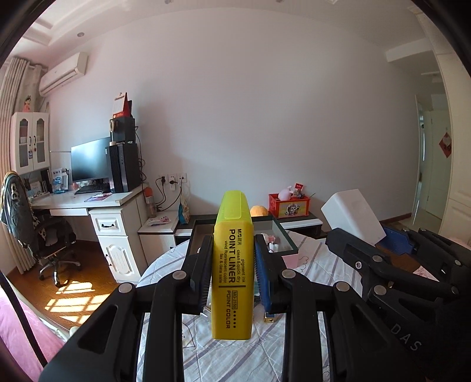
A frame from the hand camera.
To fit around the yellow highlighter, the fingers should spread two centimetres.
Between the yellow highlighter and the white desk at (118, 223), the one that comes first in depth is the yellow highlighter.
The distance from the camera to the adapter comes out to eleven centimetres.
